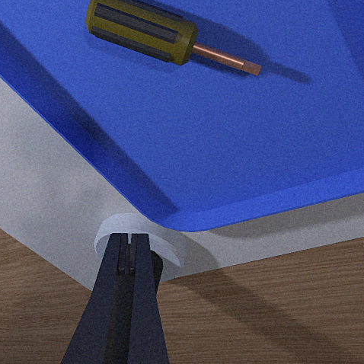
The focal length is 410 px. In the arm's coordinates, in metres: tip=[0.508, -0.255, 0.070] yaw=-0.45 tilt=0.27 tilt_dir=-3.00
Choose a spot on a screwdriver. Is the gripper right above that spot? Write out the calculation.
Screwdriver: pixel (154, 33)
Spot straight below the gripper: (194, 44)
Offset right in the image ~ -0.018 m
Offset up in the image ~ 0.017 m
Image right, in the arm's axes = (cos(yaw), sin(yaw)) = (cos(-0.45), sin(-0.45)) = (0.900, -0.435)
Image up, in the arm's axes = (-sin(yaw), cos(yaw)) = (0.435, 0.900)
Move = offset right * image right + offset up * image up = -0.018 * (0.900, -0.435) + 0.017 * (0.435, 0.900) = (-0.009, 0.023) m
New position = tip + move = (0.508, -0.255) + (-0.009, 0.023) = (0.499, -0.232) m
Length of the move = sqrt((-0.009)**2 + 0.023**2) = 0.025 m
Lined up (within 0.02 m)? 0.025 >= 0.02, so no
